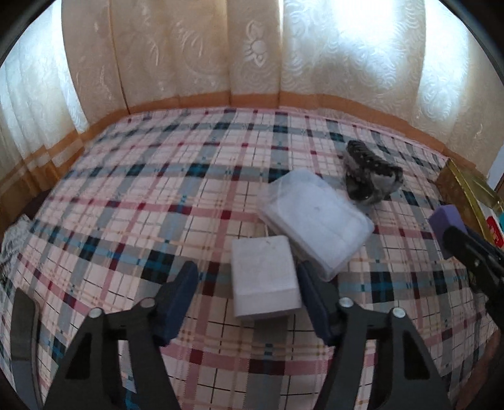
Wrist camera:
Width of the white box at pixel (265, 279) please. Measure in centimeters.
About 3.6 centimetres.
What's the distance from my viewpoint to the plaid sheet at pixel (163, 190), in centimeters?
About 17.5 centimetres.
what is distance of the white box at pixel (265, 279) to the camera
Measure in centimeters.
About 10.2 centimetres.
